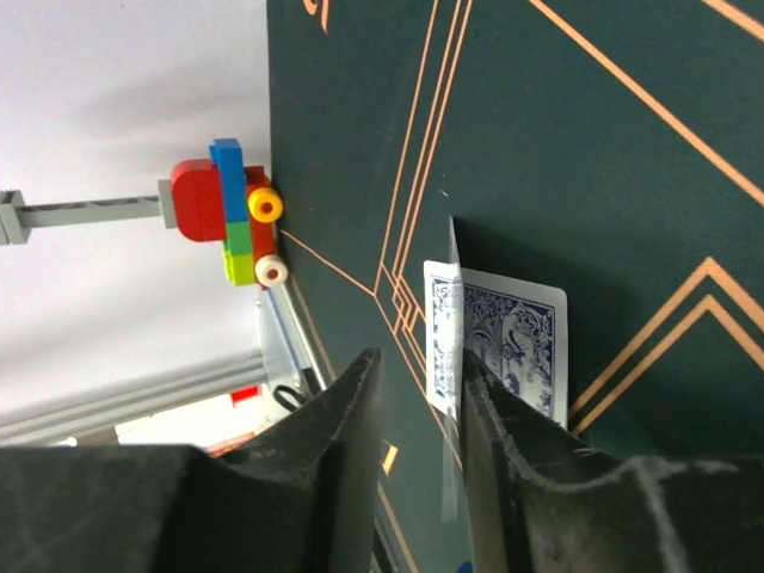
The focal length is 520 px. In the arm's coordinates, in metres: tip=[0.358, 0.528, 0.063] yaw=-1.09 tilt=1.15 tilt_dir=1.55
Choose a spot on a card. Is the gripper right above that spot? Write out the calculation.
Card: pixel (513, 309)
Spot straight below the gripper: (526, 356)
Offset right in the image ≈ -0.008 m
Offset up in the image ≈ 0.013 m
Image right, in the arm's axes = (cos(yaw), sin(yaw)) = (cos(-1.09), sin(-1.09)) = (0.462, -0.887)
Image up, in the arm's axes = (-sin(yaw), cos(yaw)) = (0.887, 0.462)
Move = offset right × image right + offset up × image up = -0.008 × (0.462, -0.887) + 0.013 × (0.887, 0.462) = (0.008, 0.013) m
New position = tip + move = (0.358, 0.528) + (0.008, 0.013) = (0.366, 0.541) m
Distance to move = √(0.008² + 0.013²) = 0.015 m
Lined up (within 0.02 m)? 0.015 < 0.02, so yes
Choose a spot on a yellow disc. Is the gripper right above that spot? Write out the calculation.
Yellow disc: pixel (264, 199)
Spot straight below the gripper: (526, 356)
Offset right in the image ≈ -0.328 m
Offset up in the image ≈ -0.002 m
Image right, in the arm's axes = (cos(yaw), sin(yaw)) = (cos(-1.09), sin(-1.09)) = (0.462, -0.887)
Image up, in the arm's axes = (-sin(yaw), cos(yaw)) = (0.887, 0.462)
Move = offset right × image right + offset up × image up = -0.328 × (0.462, -0.887) + (-0.002) × (0.887, 0.462) = (-0.153, 0.290) m
New position = tip + move = (0.358, 0.528) + (-0.153, 0.290) = (0.205, 0.818) m
Distance to move = √((-0.153)² + 0.290²) = 0.328 m
Lined up (within 0.02 m)? 0.328 ≥ 0.02, so no
